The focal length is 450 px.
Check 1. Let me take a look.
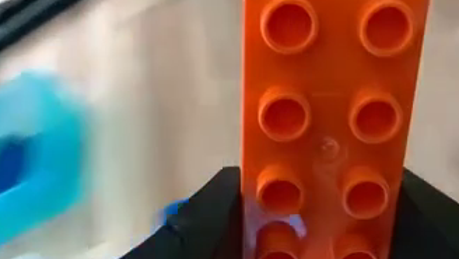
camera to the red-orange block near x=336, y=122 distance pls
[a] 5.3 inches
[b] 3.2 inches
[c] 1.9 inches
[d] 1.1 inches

[b]

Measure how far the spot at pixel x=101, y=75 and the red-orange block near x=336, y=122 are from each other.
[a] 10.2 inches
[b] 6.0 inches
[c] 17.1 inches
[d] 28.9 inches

[c]

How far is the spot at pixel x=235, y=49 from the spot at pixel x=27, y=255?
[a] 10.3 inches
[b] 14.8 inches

[a]

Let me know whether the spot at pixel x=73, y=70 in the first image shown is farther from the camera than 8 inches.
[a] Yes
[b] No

[a]

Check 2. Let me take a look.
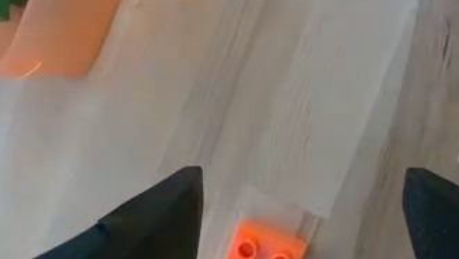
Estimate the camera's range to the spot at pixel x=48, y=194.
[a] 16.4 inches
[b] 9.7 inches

[b]

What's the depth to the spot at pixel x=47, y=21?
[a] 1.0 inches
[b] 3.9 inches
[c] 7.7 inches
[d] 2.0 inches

[c]

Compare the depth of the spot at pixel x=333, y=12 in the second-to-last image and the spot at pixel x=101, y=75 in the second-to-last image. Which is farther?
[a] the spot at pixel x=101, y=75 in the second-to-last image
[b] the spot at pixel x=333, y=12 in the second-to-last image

[a]

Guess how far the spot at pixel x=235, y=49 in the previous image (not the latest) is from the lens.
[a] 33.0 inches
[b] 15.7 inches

[b]

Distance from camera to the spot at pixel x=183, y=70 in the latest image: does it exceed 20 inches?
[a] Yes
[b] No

[b]

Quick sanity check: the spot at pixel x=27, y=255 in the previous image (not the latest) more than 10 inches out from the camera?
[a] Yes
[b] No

[a]

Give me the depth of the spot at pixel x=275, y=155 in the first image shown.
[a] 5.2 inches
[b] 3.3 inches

[b]

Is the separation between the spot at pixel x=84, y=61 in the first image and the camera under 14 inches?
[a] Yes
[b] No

[b]

